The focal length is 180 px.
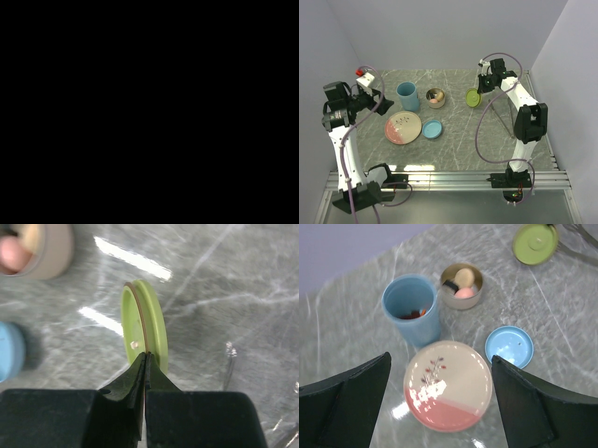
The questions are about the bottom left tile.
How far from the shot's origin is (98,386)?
0.326 metres

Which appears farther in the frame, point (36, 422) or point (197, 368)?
point (197, 368)

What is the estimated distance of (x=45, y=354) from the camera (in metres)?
0.340

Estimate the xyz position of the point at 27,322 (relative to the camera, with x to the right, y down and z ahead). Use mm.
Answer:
(-231, -24, 335)

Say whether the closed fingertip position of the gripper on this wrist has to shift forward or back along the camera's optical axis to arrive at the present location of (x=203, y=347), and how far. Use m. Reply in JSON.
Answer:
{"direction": "forward", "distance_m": 0.117}

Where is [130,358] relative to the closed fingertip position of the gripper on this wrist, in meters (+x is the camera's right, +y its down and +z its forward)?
(-0.023, 0.011, 0.082)

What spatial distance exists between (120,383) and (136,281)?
10.4cm

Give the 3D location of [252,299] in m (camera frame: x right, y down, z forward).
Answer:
(0.130, -0.047, 0.238)

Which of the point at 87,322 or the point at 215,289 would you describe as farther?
the point at 87,322

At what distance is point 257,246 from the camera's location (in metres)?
0.225

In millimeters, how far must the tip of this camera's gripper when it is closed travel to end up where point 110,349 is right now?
168

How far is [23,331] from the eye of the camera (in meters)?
0.342

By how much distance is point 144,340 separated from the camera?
14.5 centimetres

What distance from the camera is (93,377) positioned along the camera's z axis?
1.065 feet

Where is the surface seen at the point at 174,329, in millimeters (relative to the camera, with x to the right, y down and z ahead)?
(32, -9, 271)

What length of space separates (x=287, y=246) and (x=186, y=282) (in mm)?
125

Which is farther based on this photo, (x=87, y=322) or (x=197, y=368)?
(x=87, y=322)

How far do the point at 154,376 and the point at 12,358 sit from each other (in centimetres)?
31.1

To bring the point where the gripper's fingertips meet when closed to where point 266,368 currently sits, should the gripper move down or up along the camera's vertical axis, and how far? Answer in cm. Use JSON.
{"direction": "down", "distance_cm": 2.8}

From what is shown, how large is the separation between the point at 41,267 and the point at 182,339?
0.722 ft

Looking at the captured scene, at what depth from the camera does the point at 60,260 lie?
0.266 metres

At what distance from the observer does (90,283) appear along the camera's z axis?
288 millimetres

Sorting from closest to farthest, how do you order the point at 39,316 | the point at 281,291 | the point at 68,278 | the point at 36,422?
the point at 36,422
the point at 281,291
the point at 68,278
the point at 39,316

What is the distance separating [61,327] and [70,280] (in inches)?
3.30

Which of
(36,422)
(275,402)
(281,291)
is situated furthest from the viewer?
(275,402)

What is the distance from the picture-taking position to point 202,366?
27.3cm

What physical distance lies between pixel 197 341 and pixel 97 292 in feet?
0.564
